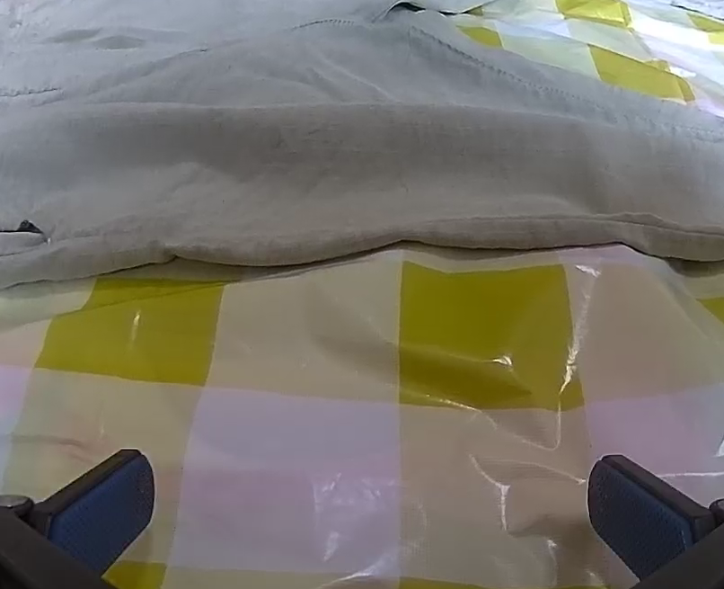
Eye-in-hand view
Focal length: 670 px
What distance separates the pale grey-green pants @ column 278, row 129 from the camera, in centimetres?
27.7
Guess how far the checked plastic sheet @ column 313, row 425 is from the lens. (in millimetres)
184
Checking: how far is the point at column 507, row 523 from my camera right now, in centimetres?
16.3
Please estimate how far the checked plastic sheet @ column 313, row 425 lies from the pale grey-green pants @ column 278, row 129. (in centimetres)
14.3
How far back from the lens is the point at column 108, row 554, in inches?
4.6
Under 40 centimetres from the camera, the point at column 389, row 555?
yes
